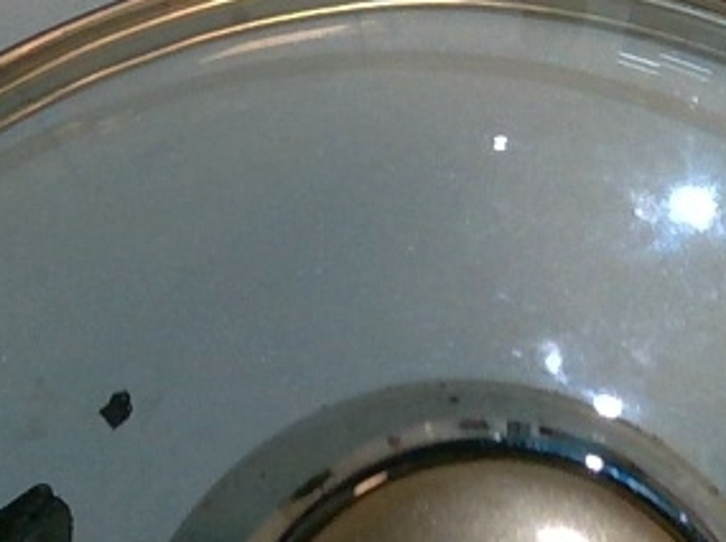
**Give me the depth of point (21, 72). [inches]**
6.7 in

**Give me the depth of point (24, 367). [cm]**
15.2 cm

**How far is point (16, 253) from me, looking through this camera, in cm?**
16.0 cm

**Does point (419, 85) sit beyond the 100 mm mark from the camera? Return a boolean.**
true

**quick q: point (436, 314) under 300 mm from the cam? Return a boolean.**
true

